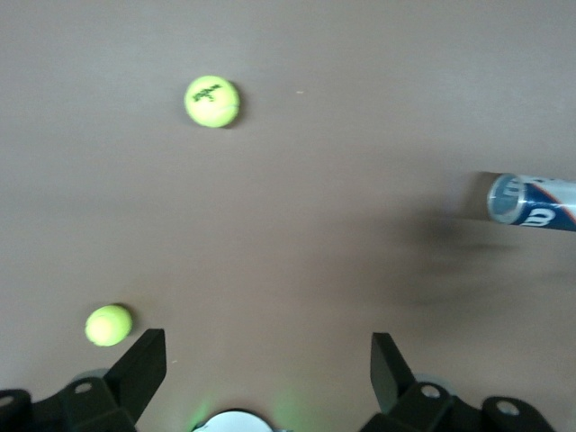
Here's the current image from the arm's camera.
If the gripper must move toward the tennis ball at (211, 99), should it shift right or left in the camera image?
(a) right
(b) left
b
In the camera image, if the gripper moves a little to the left, is it moving toward or away from the tennis ball?
(a) toward
(b) away from
a
